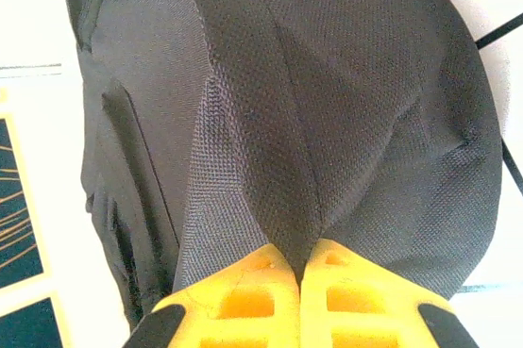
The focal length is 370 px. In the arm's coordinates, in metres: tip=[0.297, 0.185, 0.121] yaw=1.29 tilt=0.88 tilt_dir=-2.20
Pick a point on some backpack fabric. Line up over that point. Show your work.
Backpack fabric: at (288, 94)
Spot straight below the gripper: (458, 183)
Gap right in the picture ≈ -0.013 m
Gap up in the picture ≈ 0.041 m
Picture right, in the arm's axes = (cos(yaw), sin(yaw)) = (cos(1.29), sin(1.29)) = (0.277, 0.961)
Picture up, in the arm's axes = (-sin(yaw), cos(yaw)) = (-0.961, 0.277)
Move = gap right · picture right + gap up · picture up = -0.013 · (0.277, 0.961) + 0.041 · (-0.961, 0.277) = (-0.043, -0.001) m
New position = tip + move = (0.297, 0.185) + (-0.043, -0.001) = (0.254, 0.184) m
Length of the move = √((-0.043)² + (-0.001)²) = 0.043 m
Lined up to begin with (within 0.02 m)? 0.043 ≥ 0.02, so no
